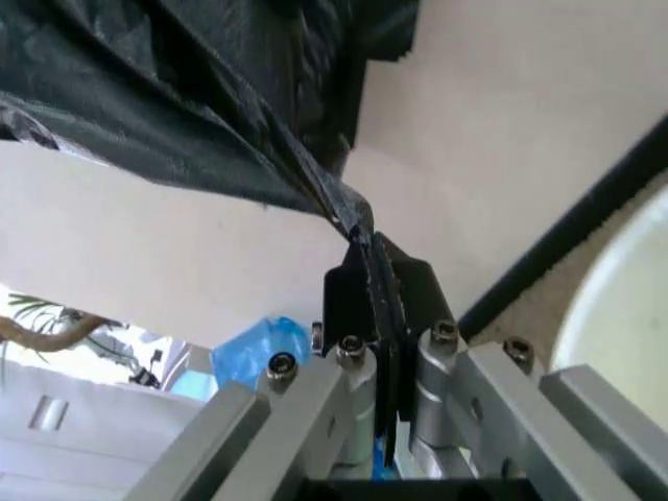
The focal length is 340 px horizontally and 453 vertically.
Say the depth of pixel (546, 438). (Unit: centimeters)
=> 6.1 centimeters
Which is the far one, pixel (268, 267) or pixel (97, 409)?
=> Pixel (97, 409)
Pixel (434, 426) is how far from the camera, in centimeters?
=> 9.6 centimeters
How far apart, point to point, are pixel (546, 438) and pixel (385, 82), in centimeters?
=> 36.5 centimeters
Given pixel (385, 82) and pixel (551, 196), return the one closer to the camera.
=> Pixel (385, 82)
Length of the straight line joining pixel (551, 196) and pixel (98, 228), in centimeters?
=> 63.7 centimeters
What's the distance from my viewpoint to pixel (98, 228), in centimeters?
=> 48.1 centimeters
how far is it pixel (434, 426) to pixel (268, 267)
(Unit: centimeters)
=> 46.7 centimeters
